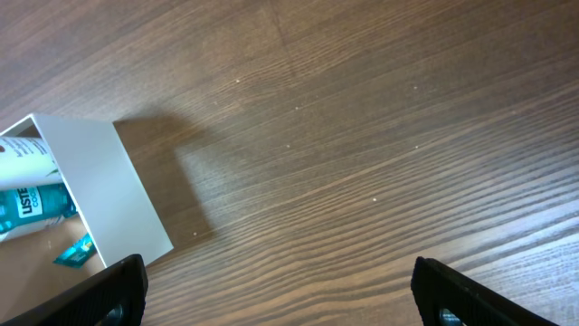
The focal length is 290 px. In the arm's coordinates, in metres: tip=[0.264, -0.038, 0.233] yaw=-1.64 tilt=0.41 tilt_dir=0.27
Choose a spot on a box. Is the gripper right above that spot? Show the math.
Box: at (119, 218)
Going straight down, the gripper lands at: (318, 184)
Error right in the picture ≈ -0.211 m
Error up in the picture ≈ -0.036 m
Picture right, in the arm's axes = (cos(yaw), sin(yaw)) = (cos(-1.64), sin(-1.64)) = (-0.069, -0.998)
Picture up, in the arm's axes = (-sin(yaw), cos(yaw)) = (0.998, -0.069)
Move = error right × picture right + error up × picture up = -0.211 × (-0.069, -0.998) + (-0.036) × (0.998, -0.069) = (-0.021, 0.213) m
Target = tip + move = (0.264, -0.038) + (-0.021, 0.213) = (0.243, 0.175) m
Distance to move = √((-0.021)² + 0.213²) = 0.214 m
Lined up (within 0.02 m)? 0.214 ≥ 0.02, so no
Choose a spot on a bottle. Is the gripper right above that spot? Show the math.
Bottle: at (29, 168)
Going straight down, the gripper lands at: (318, 184)
Error right in the picture ≈ -0.266 m
Error up in the picture ≈ 0.020 m
Picture right, in the arm's axes = (cos(yaw), sin(yaw)) = (cos(-1.64), sin(-1.64)) = (-0.069, -0.998)
Picture up, in the arm's axes = (-sin(yaw), cos(yaw)) = (0.998, -0.069)
Move = error right × picture right + error up × picture up = -0.266 × (-0.069, -0.998) + 0.020 × (0.998, -0.069) = (0.038, 0.264) m
Target = tip + move = (0.264, -0.038) + (0.038, 0.264) = (0.302, 0.226) m
Distance to move = √(0.038² + 0.264²) = 0.267 m
Lined up (within 0.02 m)? 0.267 ≥ 0.02, so no
